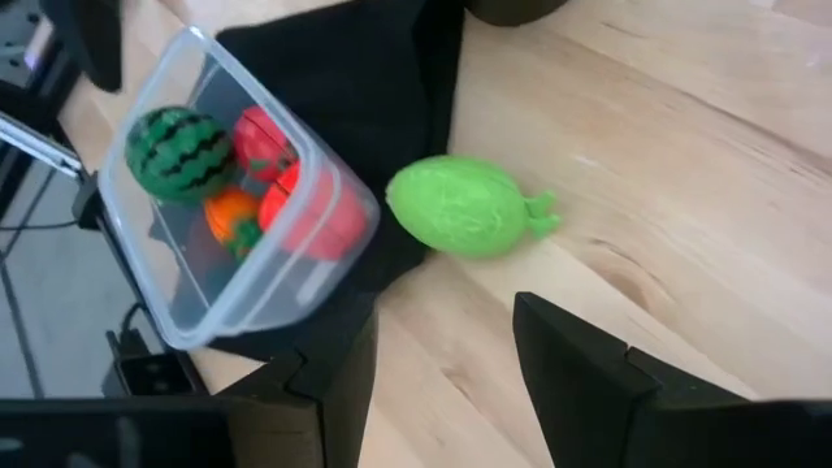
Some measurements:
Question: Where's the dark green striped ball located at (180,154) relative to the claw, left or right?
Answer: Easy: left.

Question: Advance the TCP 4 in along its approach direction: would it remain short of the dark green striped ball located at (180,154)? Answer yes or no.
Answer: Yes.

